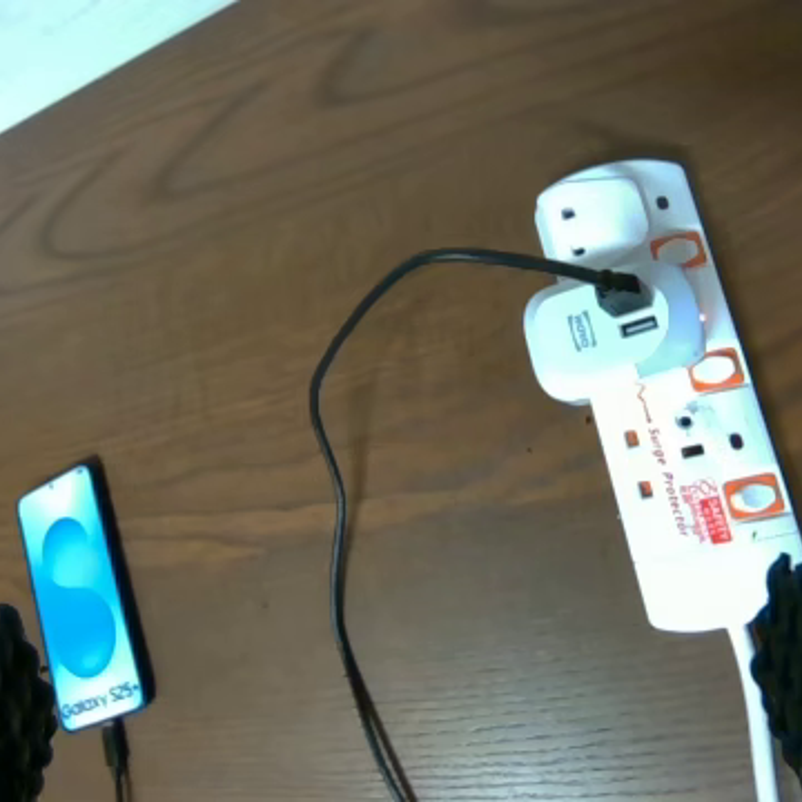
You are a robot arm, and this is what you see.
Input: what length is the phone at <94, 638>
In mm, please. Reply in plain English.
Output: The real-world length of the phone at <94, 638> comes to approximately 157 mm.
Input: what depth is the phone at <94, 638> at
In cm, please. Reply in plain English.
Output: The camera is separated from the phone at <94, 638> by 44.9 cm.
